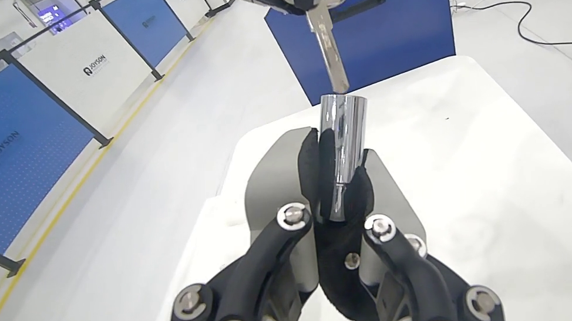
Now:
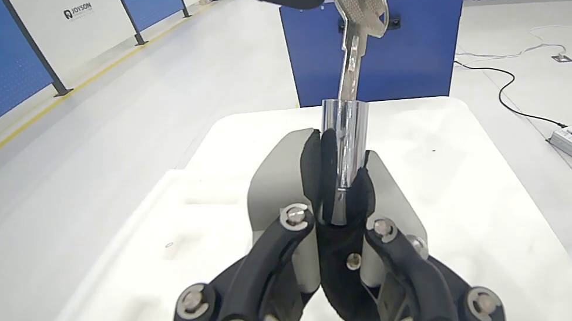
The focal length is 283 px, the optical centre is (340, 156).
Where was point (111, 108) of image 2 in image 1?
[150, 145]
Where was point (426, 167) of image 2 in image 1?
[441, 137]
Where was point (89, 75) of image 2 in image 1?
[123, 120]
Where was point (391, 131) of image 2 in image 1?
[399, 107]
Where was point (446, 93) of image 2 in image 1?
[452, 52]
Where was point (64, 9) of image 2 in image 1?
[83, 67]
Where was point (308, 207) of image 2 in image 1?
moved
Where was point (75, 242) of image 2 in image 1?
[152, 272]
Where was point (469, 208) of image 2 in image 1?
[491, 170]
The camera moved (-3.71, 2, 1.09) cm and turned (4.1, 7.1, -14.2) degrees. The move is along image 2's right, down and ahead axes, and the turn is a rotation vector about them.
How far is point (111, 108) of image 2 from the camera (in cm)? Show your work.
Match in image 1: (150, 145)
Lens distortion: too large to triangulate
Estimated depth ≈ 225.0 cm
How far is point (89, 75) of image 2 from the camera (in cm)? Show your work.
Match in image 1: (123, 120)
Lens distortion: too large to triangulate
Estimated depth ≈ 298.2 cm
